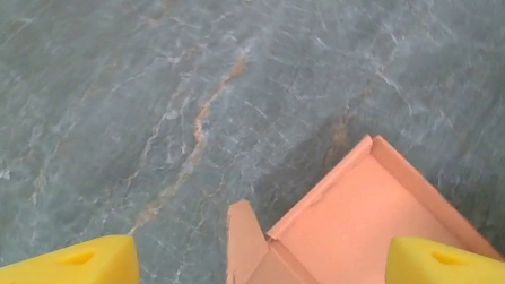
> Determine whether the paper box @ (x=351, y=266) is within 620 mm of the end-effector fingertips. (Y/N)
Y
